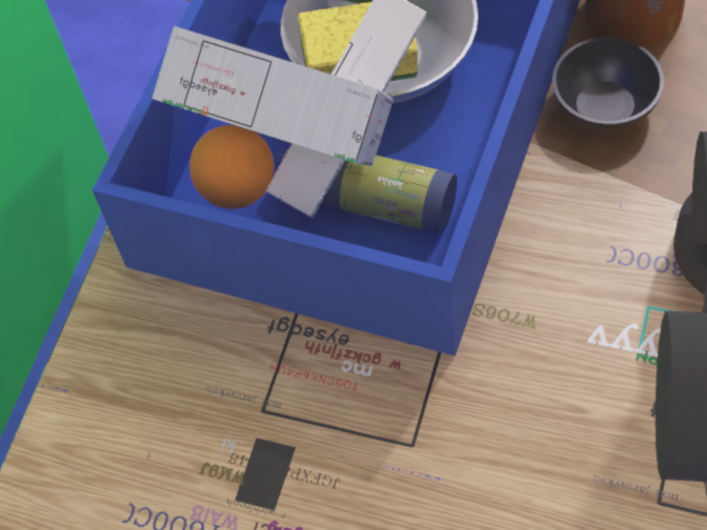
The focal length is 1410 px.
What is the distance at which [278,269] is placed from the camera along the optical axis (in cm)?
112.7

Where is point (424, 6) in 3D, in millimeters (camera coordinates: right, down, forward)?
(67, -243, 1323)

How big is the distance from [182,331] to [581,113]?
0.404 m

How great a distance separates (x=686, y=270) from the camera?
1154mm

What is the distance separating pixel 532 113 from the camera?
1224 mm

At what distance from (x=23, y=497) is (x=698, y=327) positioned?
613 millimetres

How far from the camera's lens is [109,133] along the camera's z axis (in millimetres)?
2129

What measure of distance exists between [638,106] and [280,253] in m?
0.370

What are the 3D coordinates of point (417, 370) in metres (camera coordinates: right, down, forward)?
(0.052, 0.086, 1.146)

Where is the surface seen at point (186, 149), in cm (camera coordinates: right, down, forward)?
(-15.0, -10.4, 126.1)

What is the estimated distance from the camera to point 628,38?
127.9cm

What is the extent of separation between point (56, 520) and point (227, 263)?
246 mm

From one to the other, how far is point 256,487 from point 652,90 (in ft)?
1.618

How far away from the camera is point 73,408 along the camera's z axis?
1156 mm

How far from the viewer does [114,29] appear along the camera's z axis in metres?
2.236

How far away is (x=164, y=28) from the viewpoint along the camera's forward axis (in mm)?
2227

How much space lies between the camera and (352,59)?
1.154 metres

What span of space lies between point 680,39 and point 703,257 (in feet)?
0.847
